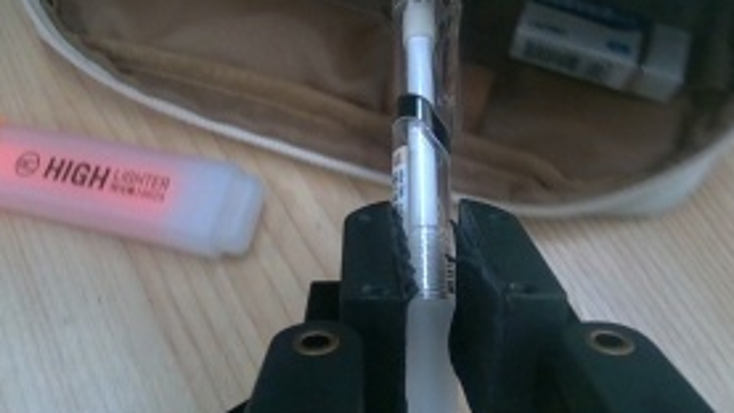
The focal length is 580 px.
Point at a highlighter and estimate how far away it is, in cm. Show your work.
Pixel: (170, 199)
Endpoints: (47, 216), (66, 136)
Size in pixels = √((66 − 47)² + (216 − 136)²) = 82 px
Real size ≈ 2.2 cm
Distance = focal length × real size ÷ size in pixels = 580 × 2.2 ÷ 82 = 15.6 cm
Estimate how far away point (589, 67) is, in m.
0.15
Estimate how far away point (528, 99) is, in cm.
15.1
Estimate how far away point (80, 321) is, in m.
0.15
